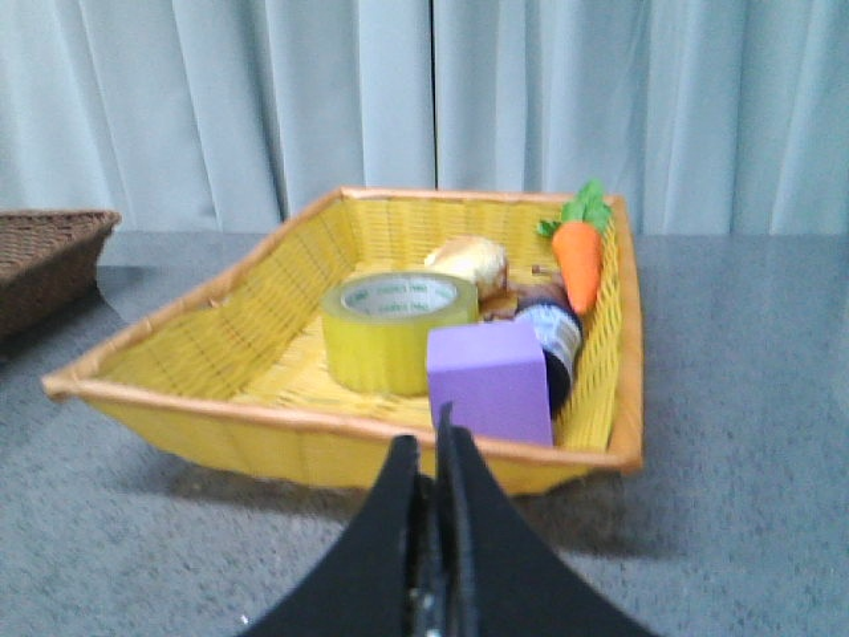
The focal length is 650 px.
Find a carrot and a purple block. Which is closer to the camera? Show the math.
Carrot: pixel (576, 235), depth ≈ 53.3 cm
Purple block: pixel (484, 365), depth ≈ 32.0 cm
Comparison: 32.0 < 53.3
Answer: purple block
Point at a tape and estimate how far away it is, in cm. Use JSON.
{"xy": [369, 317], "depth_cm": 42.3}
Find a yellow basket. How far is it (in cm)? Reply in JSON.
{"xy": [219, 378], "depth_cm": 43.0}
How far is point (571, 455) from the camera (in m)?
0.276
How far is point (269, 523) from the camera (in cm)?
33.4
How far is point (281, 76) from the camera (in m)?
0.743
